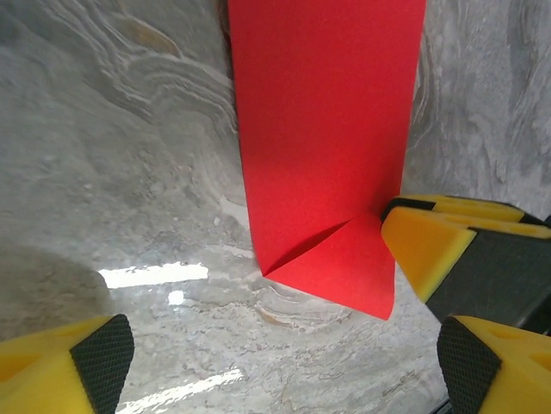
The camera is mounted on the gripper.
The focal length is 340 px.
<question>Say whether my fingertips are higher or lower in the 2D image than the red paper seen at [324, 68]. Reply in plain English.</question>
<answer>In the 2D image, the fingertips appear lower than the red paper seen at [324, 68].</answer>
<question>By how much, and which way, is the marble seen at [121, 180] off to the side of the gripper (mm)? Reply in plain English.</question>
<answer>Centering the tool tip on the marble seen at [121, 180] calls for a sideways translation of 44 millimeters to the left.</answer>
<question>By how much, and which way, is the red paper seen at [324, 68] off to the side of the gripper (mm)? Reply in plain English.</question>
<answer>Centering the tool tip on the red paper seen at [324, 68] calls for a sideways translation of 14 millimeters to the right.</answer>
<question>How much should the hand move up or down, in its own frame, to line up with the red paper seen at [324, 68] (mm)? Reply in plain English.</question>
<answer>The up/down offset of the red paper seen at [324, 68] from the tool axis, in the tool frame, is 64 millimeters up.</answer>
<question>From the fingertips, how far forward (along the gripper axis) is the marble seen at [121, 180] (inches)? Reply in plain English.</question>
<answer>Looking down the gripper's axis, the fingertips are behind the marble seen at [121, 180] by 0.6 inches.</answer>
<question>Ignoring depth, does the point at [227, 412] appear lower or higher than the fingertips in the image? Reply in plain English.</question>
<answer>In the image, the point at [227, 412] appears lower than the fingertips.</answer>
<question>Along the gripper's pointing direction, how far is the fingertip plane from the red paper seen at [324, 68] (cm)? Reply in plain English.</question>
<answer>Along the tool axis, the red paper seen at [324, 68] sits beyond the tool tip by 6.4 centimeters.</answer>
